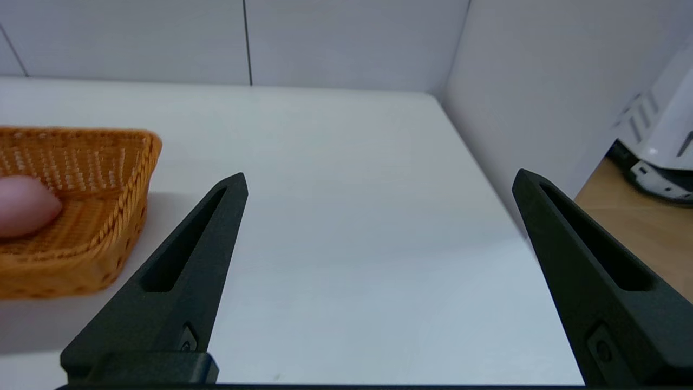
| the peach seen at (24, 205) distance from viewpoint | 348 mm. |
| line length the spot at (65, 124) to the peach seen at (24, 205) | 260 mm. |
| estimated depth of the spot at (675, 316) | 70 mm. |
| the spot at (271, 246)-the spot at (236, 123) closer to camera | The spot at (271, 246). |
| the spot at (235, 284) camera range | 356 mm. |
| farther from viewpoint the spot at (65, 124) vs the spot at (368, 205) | The spot at (65, 124). |
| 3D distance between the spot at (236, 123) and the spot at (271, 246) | 293 mm. |
